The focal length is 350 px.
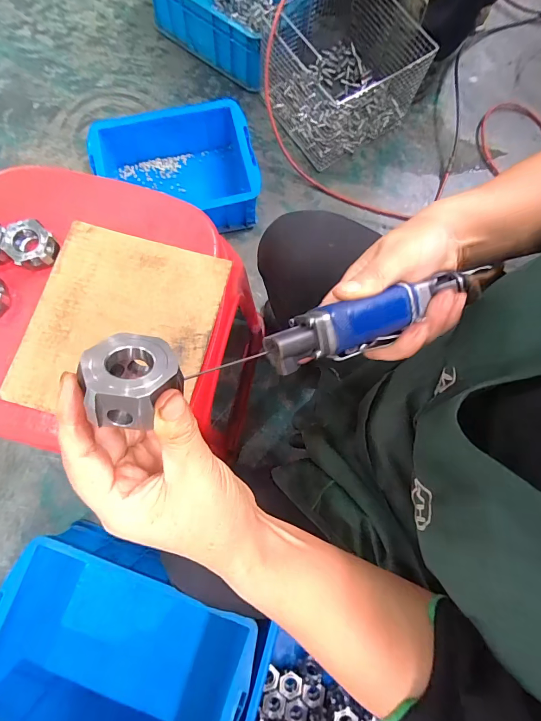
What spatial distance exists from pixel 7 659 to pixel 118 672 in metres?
0.201

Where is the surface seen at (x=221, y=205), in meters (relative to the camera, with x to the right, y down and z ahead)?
(-0.115, -0.357, 0.813)

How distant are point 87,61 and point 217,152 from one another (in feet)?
1.660

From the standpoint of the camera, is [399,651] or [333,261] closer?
[399,651]

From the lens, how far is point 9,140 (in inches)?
38.50

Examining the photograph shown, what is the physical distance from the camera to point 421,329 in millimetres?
237

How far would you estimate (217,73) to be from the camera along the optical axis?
1033 millimetres

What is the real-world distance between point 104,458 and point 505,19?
5.388 ft

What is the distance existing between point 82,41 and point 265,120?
627mm

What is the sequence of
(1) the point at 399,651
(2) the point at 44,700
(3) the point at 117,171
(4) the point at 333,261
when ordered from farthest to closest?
(3) the point at 117,171 > (2) the point at 44,700 > (4) the point at 333,261 > (1) the point at 399,651

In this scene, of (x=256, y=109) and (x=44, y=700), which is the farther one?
(x=256, y=109)

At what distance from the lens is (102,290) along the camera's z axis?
364 mm

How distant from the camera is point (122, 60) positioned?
1.052 m

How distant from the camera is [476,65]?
106.6cm

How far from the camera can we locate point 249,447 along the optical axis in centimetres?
82.4

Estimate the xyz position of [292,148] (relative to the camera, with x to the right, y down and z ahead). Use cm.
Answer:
(5.8, -58.8, 98.7)

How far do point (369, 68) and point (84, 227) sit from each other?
103.6 centimetres

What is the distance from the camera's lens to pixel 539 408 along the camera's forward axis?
203mm

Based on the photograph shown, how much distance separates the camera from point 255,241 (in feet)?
3.063

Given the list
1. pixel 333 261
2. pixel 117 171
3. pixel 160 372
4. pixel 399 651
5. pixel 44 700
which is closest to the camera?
pixel 160 372

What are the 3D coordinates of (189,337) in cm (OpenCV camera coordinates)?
(-8.3, -2.4, 35.8)

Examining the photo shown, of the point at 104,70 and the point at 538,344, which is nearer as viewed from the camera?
the point at 538,344

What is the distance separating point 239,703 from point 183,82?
1470 mm
